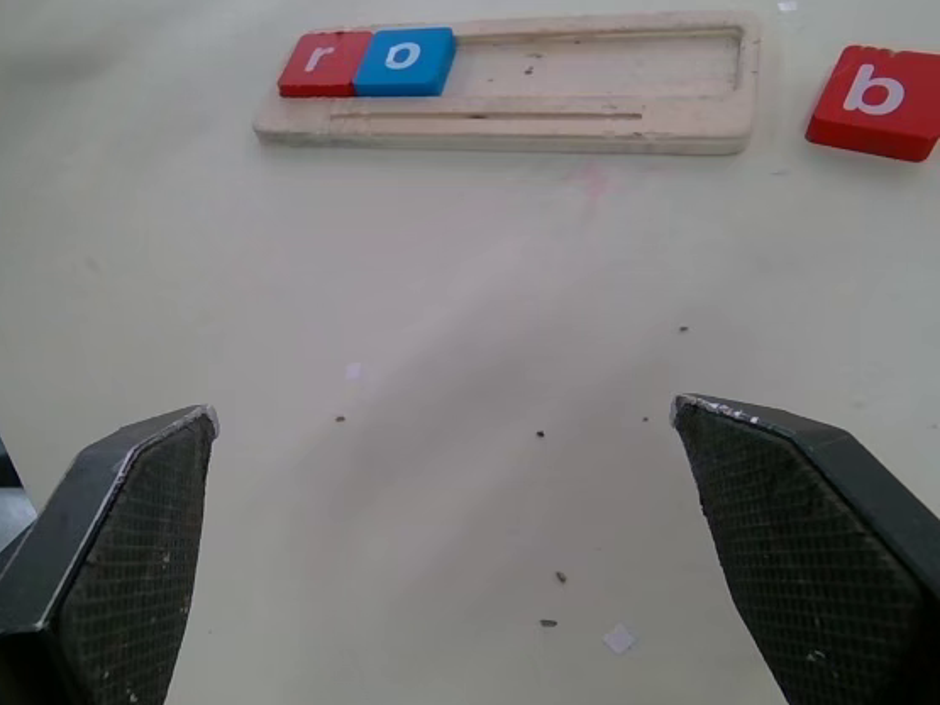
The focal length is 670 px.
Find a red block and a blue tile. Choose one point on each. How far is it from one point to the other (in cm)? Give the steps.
Red block: at (878, 109), depth ≈ 18.0 cm
Blue tile: at (407, 60), depth ≈ 23.9 cm
Offset across the image ≈ 13.4 cm
Depth offset = 23.9 - 18.0 = 5.9 cm
Distance = sqrt(offset across the image^2 + depth offset^2) = sqrt(13.4^2 + 5.9^2) = 14.6 cm
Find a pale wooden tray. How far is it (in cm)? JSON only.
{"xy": [613, 83], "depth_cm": 22.0}
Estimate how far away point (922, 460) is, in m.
0.138
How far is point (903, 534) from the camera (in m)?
0.061
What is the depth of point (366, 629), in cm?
15.5
